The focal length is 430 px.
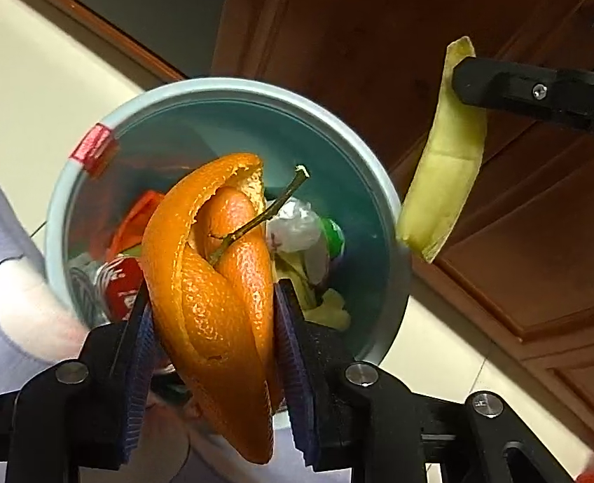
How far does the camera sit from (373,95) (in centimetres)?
47.8

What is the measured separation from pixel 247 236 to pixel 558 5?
1.119 feet

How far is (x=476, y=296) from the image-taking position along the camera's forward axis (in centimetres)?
66.7

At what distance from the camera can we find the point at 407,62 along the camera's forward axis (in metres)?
0.413

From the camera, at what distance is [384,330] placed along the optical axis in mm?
269

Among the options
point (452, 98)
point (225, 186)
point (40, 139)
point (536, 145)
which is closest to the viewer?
point (225, 186)

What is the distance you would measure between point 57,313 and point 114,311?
0.386 ft

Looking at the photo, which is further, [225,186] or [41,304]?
[41,304]

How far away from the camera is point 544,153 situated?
0.395m

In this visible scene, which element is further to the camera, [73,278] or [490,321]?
[490,321]

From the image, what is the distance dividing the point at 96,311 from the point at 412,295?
24.43 inches

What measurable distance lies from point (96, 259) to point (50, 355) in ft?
0.557

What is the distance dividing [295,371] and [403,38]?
1.301ft

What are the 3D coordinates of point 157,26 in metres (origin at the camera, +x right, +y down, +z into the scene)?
(-0.210, -0.336, 0.586)

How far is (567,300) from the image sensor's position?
541 millimetres

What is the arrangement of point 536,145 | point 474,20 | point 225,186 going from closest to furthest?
point 225,186 < point 474,20 < point 536,145

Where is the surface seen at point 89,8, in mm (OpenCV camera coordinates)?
(-370, -428, 638)

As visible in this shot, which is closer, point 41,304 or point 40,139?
point 41,304

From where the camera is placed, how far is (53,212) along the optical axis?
0.219 m

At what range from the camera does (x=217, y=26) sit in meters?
0.520

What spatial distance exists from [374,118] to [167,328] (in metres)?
0.463

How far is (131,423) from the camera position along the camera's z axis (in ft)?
0.238

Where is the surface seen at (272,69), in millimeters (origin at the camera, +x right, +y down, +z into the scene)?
(-27, -224, 533)
